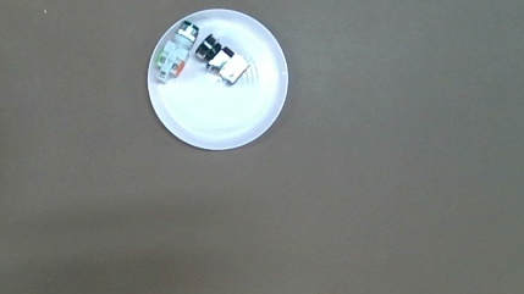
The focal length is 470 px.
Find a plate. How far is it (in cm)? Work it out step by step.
Pixel: (216, 115)
Endpoints: (218, 9), (218, 149)
Apparent span = 149 - 9 = 140 px
Physical span ≈ 18.6 cm
Depth = focal length * physical span / apparent span = 470 * 18.6 / 140 = 62.4 cm
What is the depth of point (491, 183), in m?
0.631
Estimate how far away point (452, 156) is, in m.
0.632
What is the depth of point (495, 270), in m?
0.636
